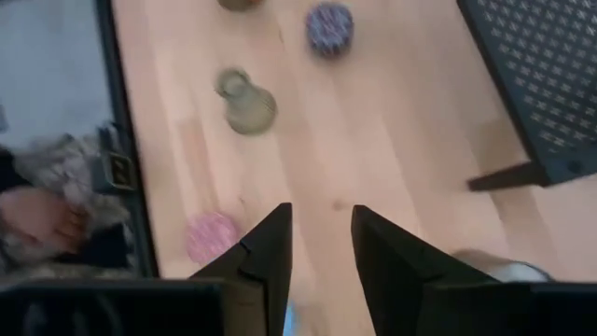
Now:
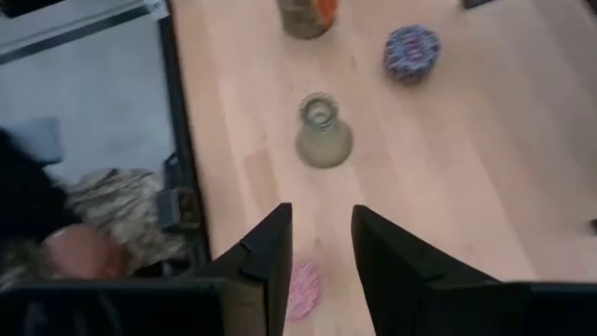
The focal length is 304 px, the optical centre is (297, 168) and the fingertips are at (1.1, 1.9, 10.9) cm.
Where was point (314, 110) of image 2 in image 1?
[230, 82]
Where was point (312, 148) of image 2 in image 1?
[236, 117]
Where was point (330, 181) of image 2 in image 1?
[255, 147]
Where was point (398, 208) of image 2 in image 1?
[313, 171]
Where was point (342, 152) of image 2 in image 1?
[265, 121]
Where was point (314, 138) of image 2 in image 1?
[236, 107]
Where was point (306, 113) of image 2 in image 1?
[222, 84]
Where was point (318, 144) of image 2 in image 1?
[240, 113]
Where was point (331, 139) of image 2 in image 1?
[252, 108]
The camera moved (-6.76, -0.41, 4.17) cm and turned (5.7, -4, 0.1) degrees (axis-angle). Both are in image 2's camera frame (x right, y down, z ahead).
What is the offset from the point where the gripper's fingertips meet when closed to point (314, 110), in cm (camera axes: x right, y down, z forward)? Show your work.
In image 1: (230, 82)
Lens distortion: small
Without the rotation = (230, 82) rotated by (-5.7, 4, -0.1) degrees = (253, 115)
Shift in x = 253 - 314 = -61 px
Pixels from centre = 253 - 297 = -44 px
Depth = (focal length · move right - pixels from centre · move ahead) / shift = (304 · (-6.76) - (-44) · 4.17) / (-61) = (-2055.04 - (-183.48)) / (-61) = -1871.56 / (-61) = 30.7 cm
Right of the camera = (x - centre x) · depth / focal length = (314 - 297) · 30.7 / 304 = 1.7 cm
Down from the camera = (y - centre y) · depth / focal length = (110 - 168) · 30.7 / 304 = -5.9 cm
Offset = (right, down, depth) - fingertips = (1.7, -5.9, 30.7) - (1.1, 1.9, 10.9) = (0.6, -7.8, 19.8) cm
Between the fingers? no
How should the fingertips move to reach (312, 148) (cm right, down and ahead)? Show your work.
In image 1: (236, 117)
Lens distortion: small
Without the rotation = (236, 117) rotated by (-5.7, 4, -0.1) degrees = (258, 148)
Shift in x = 258 - 312 = -54 px
Pixels from centre = 258 - 297 = -39 px
Depth = (focal length · move right - pixels from centre · move ahead) / shift = (304 · (-6.76) - (-39) · 4.17) / (-54) = (-2055.04 - (-162.63)) / (-54) = -1892.41 / (-54) = 35.0 cm
Right of the camera = (x - centre x) · depth / focal length = (312 - 297) · 35.0 / 304 = 1.7 cm
Down from the camera = (y - centre y) · depth / focal length = (148 - 168) · 35.0 / 304 = -2.3 cm
Offset = (right, down, depth) - fingertips = (1.7, -2.3, 35.0) - (1.1, 1.9, 10.9) = (0.6, -4.2, 24.1) cm
Between the fingers? no
